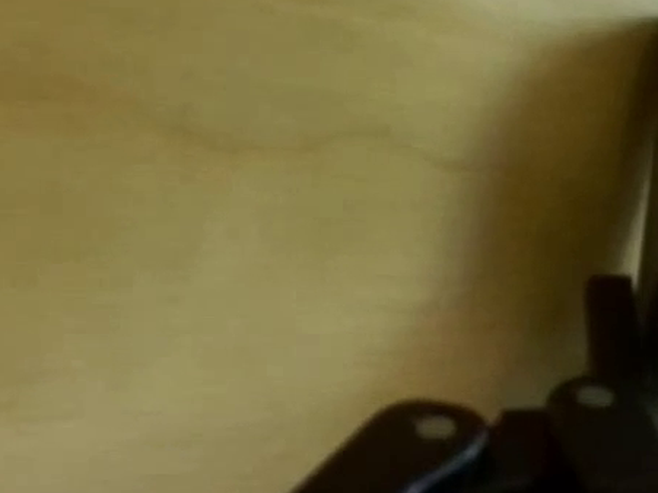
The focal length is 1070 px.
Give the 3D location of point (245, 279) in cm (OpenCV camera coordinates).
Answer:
(-1.0, 0.4, 13.7)

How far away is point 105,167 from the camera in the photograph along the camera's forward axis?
0.406ft

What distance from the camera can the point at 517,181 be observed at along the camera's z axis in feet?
0.511

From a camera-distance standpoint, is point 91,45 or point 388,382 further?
point 388,382

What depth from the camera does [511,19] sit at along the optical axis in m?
0.146

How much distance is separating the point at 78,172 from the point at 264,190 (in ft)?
0.073

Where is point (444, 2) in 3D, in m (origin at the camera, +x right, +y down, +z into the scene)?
(0.015, -0.032, 0.140)

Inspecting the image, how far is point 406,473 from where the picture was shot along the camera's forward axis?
0.110 m

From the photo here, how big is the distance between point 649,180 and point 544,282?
0.91 inches

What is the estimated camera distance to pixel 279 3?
0.128m

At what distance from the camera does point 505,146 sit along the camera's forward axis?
6.02 inches

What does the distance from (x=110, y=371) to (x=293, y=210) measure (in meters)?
0.028

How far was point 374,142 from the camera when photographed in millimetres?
141

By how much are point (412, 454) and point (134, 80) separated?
0.050 metres

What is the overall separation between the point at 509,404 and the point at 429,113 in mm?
53

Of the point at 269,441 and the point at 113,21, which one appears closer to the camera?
the point at 113,21

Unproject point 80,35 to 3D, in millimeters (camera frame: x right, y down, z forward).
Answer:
(-25, -22, 118)

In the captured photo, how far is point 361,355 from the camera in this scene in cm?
15.1

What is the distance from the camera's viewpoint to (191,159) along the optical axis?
0.128m

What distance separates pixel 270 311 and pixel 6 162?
0.037 metres
